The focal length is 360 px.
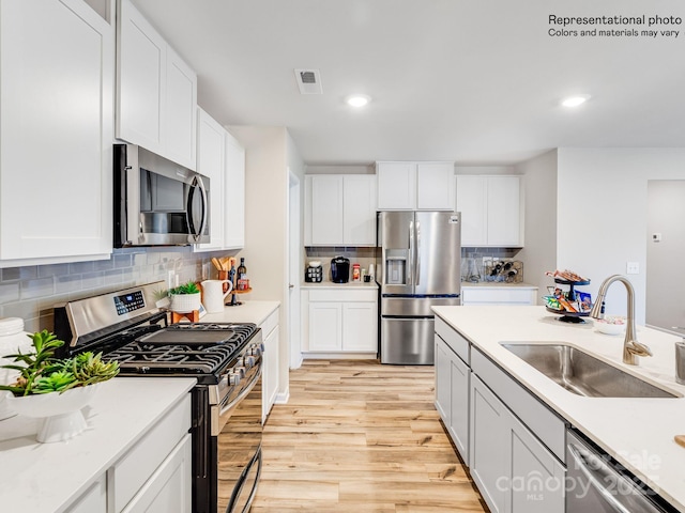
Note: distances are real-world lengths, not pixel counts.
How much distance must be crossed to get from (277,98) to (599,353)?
242cm

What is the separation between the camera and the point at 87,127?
1.23m

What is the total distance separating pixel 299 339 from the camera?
4.06 meters

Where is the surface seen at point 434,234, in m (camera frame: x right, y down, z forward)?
(1.03, -0.25, 4.03)

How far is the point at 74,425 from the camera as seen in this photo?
94 centimetres

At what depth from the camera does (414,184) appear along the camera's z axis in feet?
14.3

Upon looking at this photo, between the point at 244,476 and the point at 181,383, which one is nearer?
the point at 181,383

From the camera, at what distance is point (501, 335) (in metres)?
1.99

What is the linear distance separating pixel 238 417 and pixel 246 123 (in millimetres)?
2363

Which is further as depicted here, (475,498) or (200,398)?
(475,498)

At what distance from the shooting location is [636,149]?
12.3 ft

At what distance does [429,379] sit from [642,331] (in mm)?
2008

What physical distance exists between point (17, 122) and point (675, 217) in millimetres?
5435

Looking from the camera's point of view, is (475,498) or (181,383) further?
(475,498)

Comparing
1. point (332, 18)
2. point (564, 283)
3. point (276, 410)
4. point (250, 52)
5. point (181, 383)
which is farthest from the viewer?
point (276, 410)

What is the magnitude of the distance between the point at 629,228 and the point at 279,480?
4079 mm

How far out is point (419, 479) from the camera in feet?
6.99

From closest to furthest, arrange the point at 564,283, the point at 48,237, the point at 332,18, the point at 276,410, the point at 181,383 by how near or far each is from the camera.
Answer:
the point at 48,237, the point at 181,383, the point at 332,18, the point at 564,283, the point at 276,410

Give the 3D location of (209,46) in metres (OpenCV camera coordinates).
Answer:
(-0.69, -1.09, 1.86)

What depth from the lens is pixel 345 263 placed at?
4.38m

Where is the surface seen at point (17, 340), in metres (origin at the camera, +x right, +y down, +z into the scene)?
(-0.96, 0.25, 1.06)

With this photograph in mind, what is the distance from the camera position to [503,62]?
199cm

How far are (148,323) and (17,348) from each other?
91 cm
